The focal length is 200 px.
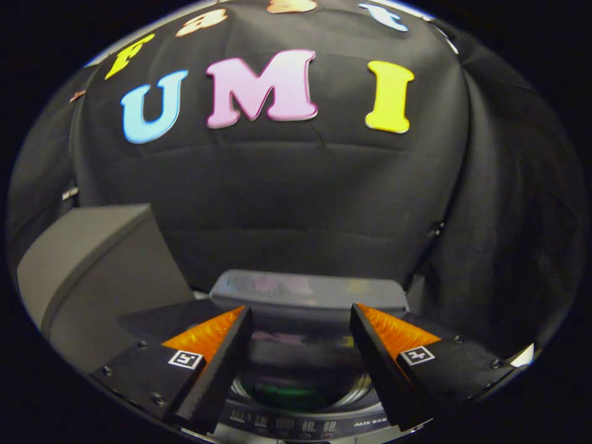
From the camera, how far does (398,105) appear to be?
1.629 feet

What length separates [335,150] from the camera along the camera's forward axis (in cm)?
59.7

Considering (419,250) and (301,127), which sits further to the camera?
(419,250)

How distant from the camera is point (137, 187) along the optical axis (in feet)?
2.125

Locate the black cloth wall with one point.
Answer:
(296, 204)

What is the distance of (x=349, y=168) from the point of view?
2.057 ft

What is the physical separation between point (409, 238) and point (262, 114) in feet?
2.573

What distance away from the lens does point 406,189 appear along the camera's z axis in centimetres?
65.4

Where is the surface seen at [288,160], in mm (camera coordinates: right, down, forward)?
(-25, -225, 620)

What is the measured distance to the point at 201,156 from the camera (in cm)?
60.9

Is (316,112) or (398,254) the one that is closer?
(316,112)

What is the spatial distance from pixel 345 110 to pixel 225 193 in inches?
20.10

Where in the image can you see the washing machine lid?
(305, 293)

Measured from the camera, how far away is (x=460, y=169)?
0.591 metres

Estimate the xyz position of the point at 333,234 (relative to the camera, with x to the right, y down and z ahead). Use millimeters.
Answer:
(142, 52, 759)

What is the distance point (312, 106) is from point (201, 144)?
0.387 meters

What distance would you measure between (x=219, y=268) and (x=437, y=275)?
3.376 ft

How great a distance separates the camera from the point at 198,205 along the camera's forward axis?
27.56 inches

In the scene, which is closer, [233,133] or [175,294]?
[175,294]
